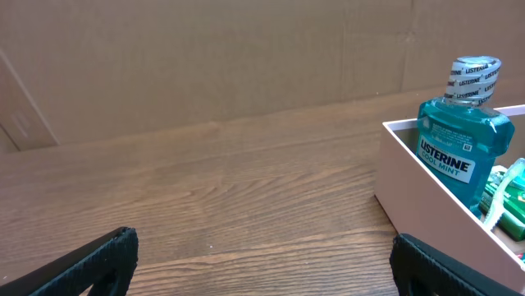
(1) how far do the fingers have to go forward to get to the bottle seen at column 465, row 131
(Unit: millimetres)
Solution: 136 millimetres
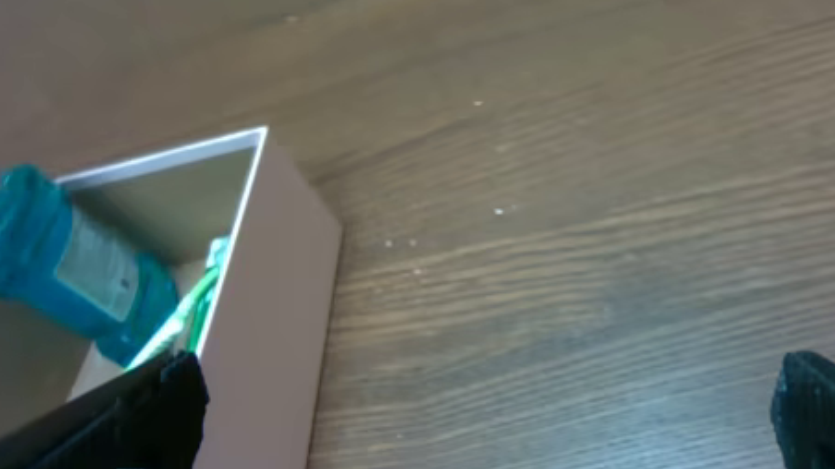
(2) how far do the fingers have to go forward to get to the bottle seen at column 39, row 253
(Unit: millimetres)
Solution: 192 millimetres
